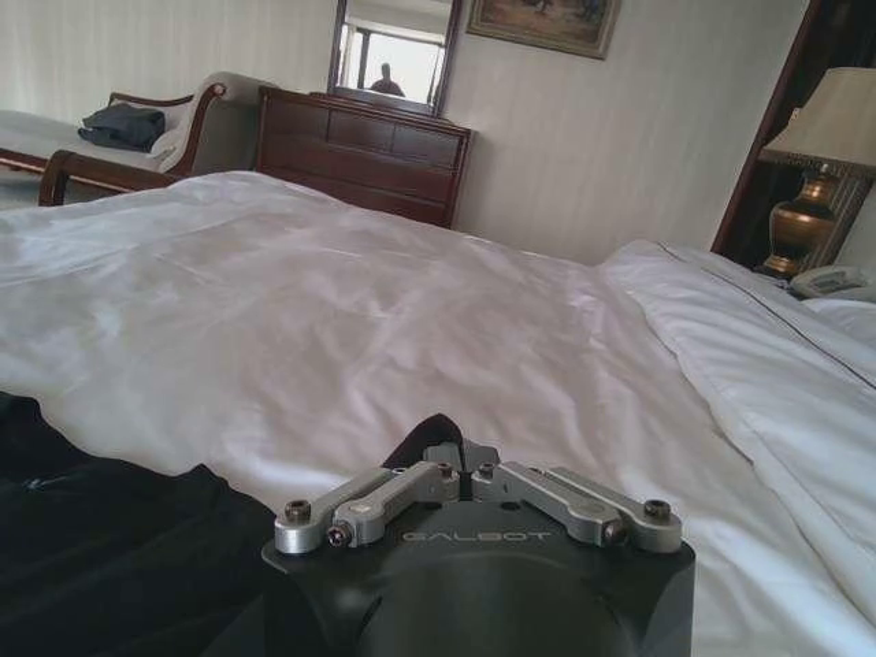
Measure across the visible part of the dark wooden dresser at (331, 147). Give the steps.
Real span ≈ 113.0 cm
Opposite edges: (261, 132), (461, 177)
Span in pixels = √((461 - 261)² + (177 - 132)²) = 205 px
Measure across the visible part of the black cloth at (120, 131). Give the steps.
Real span ≈ 27.1 cm
Opposite edges: (118, 148), (125, 102)
Span in pixels = √((125 - 118)² + (148 - 102)²) = 47 px
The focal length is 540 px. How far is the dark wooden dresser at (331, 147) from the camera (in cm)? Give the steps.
Distance from the camera = focal length × real span / span in pixels = 540 × 113.0 / 205 = 297.7 cm
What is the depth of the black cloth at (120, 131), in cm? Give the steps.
Distance from the camera = focal length × real span / span in pixels = 540 × 27.1 / 47 = 311.4 cm
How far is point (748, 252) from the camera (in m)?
3.086
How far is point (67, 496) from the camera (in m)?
0.349
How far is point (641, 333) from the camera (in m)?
0.942
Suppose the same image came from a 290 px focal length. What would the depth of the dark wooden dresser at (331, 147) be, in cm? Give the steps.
Distance from the camera = focal length × real span / span in pixels = 290 × 113.0 / 205 = 159.9 cm
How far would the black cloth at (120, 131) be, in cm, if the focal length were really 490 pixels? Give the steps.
Distance from the camera = focal length × real span / span in pixels = 490 × 27.1 / 47 = 282.5 cm
